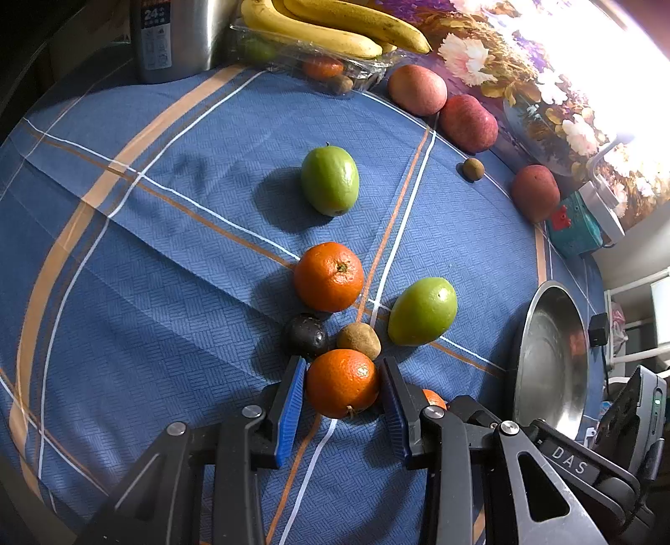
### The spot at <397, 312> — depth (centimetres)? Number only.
15.4

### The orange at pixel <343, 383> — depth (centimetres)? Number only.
10.4

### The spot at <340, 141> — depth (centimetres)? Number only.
19.4

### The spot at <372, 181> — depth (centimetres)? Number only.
19.3

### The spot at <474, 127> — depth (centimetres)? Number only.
21.9

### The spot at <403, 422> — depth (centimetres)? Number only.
7.2

